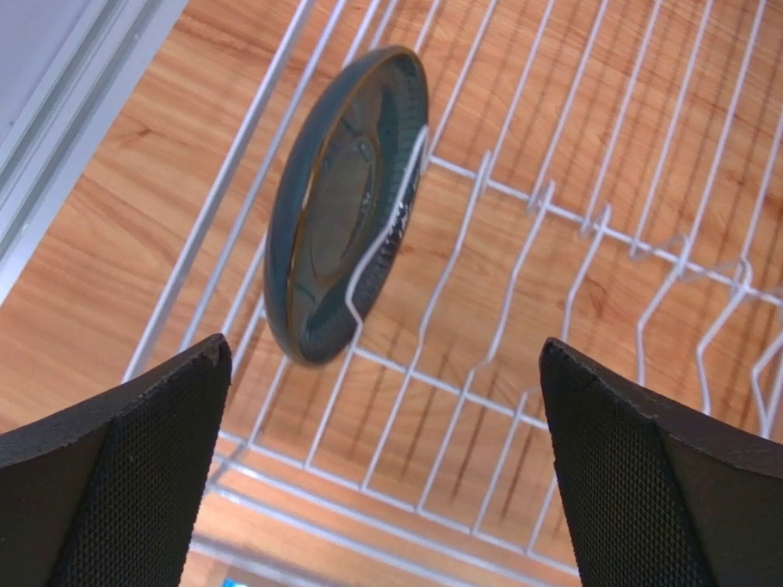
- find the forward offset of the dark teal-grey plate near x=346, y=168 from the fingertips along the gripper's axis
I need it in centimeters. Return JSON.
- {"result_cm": 8.7}
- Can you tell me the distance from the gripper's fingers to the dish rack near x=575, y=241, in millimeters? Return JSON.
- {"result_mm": 212}
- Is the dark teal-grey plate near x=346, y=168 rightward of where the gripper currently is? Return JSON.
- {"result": false}
